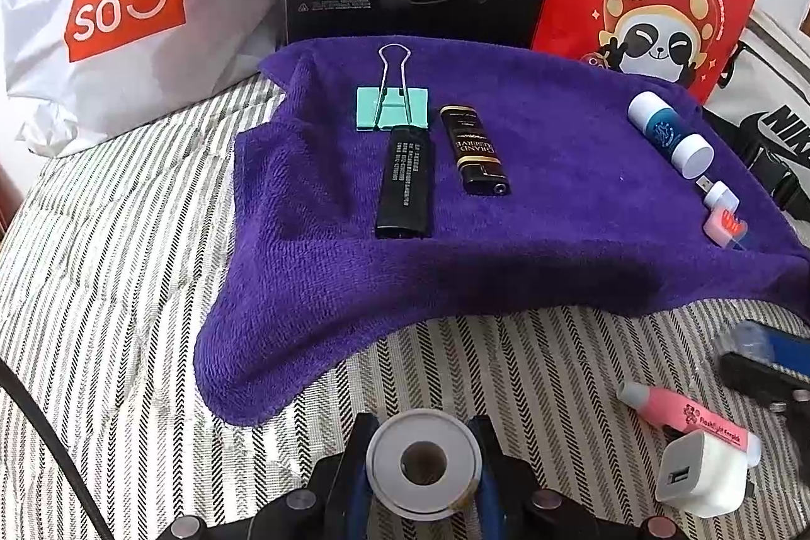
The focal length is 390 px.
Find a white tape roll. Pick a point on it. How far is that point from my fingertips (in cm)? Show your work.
Where the fingertips would meet: pixel (420, 428), depth ≈ 13.1 cm
White tape roll: pixel (423, 464), depth ≈ 10.0 cm
Forward = object depth - fingertip depth = 10.0 - 13.1 = -3.1 cm
Right of the fingertips ≈ 0.1 cm
Down from the fingertips ≈ 0.2 cm
Straight-line distance = √(forward² + right² + down²) = √((-3.1)² + 0.1² + 0.2²) = 3.1 cm
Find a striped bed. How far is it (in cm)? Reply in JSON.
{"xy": [113, 281], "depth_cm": 14.3}
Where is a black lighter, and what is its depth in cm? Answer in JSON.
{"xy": [406, 184], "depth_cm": 16.3}
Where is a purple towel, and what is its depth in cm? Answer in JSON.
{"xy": [523, 244], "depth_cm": 12.5}
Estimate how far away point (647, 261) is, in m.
0.133
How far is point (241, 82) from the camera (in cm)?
24.0
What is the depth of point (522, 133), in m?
0.219
